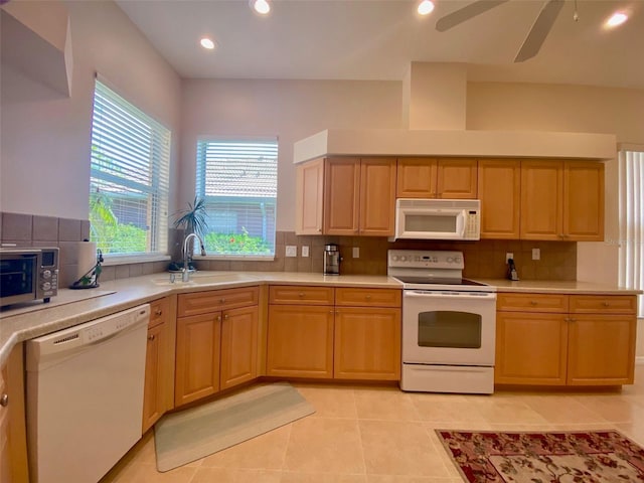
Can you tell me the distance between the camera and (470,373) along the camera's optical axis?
2.34m

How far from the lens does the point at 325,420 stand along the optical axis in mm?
1972

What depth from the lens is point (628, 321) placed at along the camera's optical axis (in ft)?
7.75

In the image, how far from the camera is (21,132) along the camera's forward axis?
1562 mm

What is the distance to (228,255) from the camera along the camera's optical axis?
10.1 feet

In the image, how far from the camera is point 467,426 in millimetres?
1946

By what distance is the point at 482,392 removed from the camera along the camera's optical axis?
2.34 m

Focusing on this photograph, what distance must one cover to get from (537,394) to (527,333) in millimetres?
543

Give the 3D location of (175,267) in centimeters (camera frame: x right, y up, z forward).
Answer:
(-147, -26, 281)

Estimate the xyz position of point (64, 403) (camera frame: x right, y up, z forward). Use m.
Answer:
(-1.04, -0.65, 1.12)

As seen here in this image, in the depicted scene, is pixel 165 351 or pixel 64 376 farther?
pixel 165 351

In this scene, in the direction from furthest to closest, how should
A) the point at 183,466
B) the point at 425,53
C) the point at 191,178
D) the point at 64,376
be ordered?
the point at 191,178, the point at 425,53, the point at 183,466, the point at 64,376

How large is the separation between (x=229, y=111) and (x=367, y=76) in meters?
1.57

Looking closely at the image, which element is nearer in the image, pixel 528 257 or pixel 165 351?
pixel 165 351

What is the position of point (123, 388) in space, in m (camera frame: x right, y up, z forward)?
(-1.01, -0.75, 1.41)

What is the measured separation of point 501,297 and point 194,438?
2.54 metres

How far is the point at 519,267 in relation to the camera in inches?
116

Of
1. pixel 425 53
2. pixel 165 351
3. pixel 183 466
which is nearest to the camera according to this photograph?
pixel 183 466

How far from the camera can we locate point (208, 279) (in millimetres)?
2633

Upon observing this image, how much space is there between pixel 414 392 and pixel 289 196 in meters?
2.26

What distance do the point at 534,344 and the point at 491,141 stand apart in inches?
72.4

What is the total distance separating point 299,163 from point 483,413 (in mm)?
2726

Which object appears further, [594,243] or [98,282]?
[594,243]
